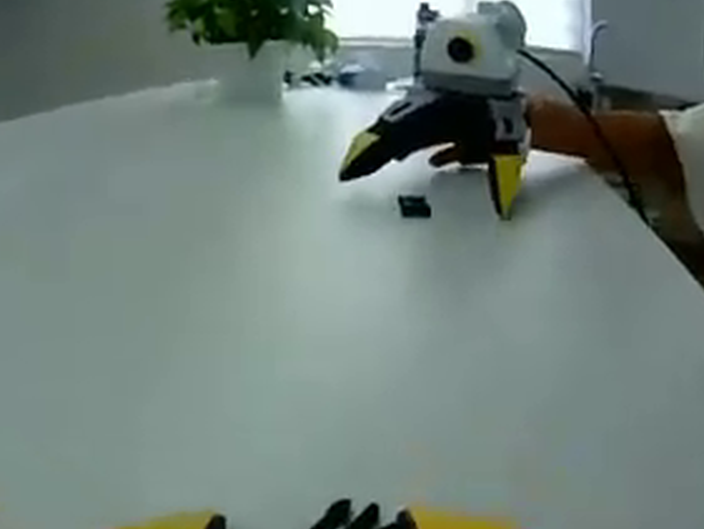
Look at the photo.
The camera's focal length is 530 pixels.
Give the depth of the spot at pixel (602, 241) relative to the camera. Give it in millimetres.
About 326 mm
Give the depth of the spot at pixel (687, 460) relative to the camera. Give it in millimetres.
About 142 mm
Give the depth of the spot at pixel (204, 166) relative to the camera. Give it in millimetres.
About 482 mm
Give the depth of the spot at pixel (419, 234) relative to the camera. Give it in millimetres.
About 323 mm
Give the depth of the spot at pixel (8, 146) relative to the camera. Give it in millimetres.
About 637 mm
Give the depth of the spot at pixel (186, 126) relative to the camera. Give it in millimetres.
About 719 mm
